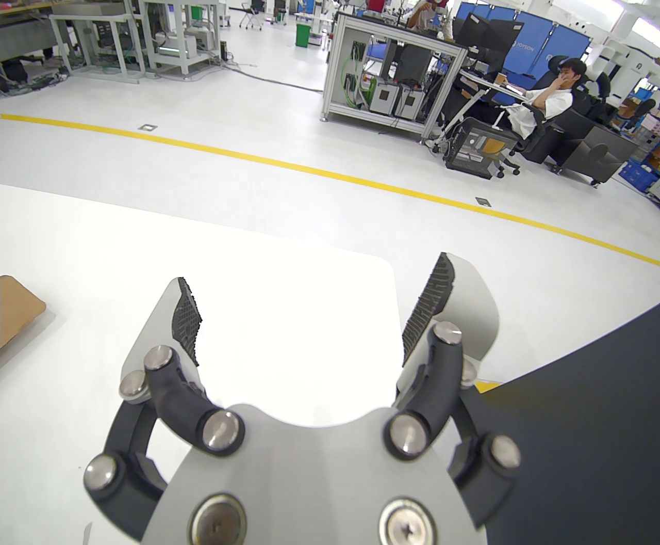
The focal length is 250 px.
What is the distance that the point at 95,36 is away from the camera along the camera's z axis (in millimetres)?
2837

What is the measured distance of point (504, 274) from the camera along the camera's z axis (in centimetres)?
149.6

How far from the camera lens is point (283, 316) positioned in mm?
348

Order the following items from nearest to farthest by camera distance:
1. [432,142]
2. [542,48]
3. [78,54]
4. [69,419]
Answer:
[69,419]
[432,142]
[78,54]
[542,48]

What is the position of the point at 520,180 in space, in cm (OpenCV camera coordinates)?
(221.2, -97.7, 252.0)

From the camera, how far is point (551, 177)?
2.783 m

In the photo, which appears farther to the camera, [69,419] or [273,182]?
[273,182]

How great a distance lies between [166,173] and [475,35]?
3.050 m

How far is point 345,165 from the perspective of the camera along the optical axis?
80.23 inches

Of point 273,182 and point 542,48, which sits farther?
point 542,48

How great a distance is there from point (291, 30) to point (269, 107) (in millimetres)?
6568

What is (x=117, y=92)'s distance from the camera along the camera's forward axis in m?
2.397

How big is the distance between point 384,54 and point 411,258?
256.5cm

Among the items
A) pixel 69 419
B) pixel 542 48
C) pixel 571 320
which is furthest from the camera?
pixel 542 48

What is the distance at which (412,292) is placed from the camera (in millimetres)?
1297

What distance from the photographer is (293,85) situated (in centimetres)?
330.5

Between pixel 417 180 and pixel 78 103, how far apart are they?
3211 mm

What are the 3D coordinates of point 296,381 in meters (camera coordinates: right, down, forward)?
(-0.027, 0.134, 0.295)

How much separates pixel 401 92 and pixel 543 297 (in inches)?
87.93

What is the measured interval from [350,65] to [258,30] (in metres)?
6.572

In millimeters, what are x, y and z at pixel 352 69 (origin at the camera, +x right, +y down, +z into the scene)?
(346, -1978, 2306)

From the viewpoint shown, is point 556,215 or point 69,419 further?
point 556,215

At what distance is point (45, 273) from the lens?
0.336 m
